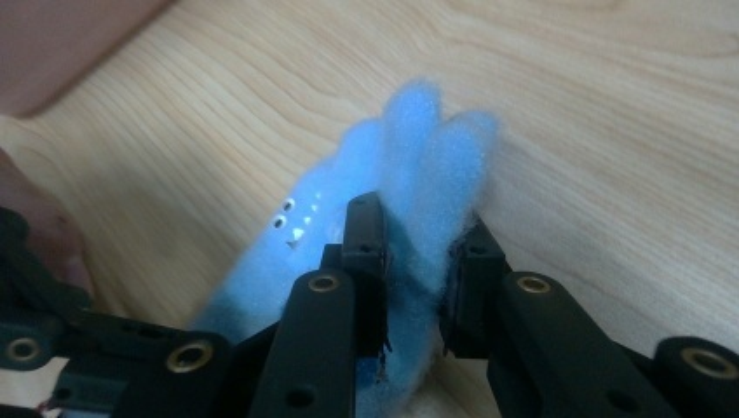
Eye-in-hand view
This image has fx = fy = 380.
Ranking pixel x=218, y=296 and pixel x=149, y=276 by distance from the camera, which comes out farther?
Pixel x=149, y=276.
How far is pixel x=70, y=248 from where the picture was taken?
6.2 in.
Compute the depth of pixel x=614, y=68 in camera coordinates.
5.3 in.
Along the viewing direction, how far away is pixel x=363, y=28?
6.9 in.
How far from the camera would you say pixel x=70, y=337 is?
2.8 in.
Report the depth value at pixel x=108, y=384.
2.7 in.
